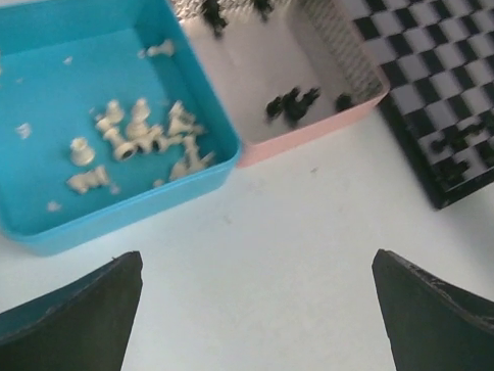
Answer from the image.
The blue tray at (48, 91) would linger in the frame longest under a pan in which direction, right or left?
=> left
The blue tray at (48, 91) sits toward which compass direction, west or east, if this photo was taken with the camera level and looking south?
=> east
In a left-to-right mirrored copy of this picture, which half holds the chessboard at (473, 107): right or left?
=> left
